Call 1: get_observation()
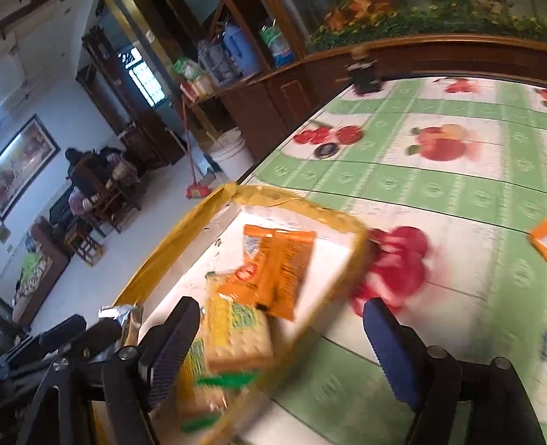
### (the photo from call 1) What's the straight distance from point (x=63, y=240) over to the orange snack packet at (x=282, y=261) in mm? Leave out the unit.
4611

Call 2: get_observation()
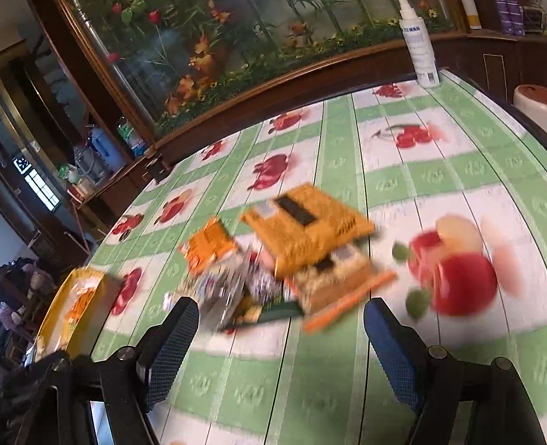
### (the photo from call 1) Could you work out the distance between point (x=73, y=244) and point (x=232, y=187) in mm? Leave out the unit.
3406

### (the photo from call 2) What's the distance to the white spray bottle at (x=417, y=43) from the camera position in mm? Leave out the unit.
305

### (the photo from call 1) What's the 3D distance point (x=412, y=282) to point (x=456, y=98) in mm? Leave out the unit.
332

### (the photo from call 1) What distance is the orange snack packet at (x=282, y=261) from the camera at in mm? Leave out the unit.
199

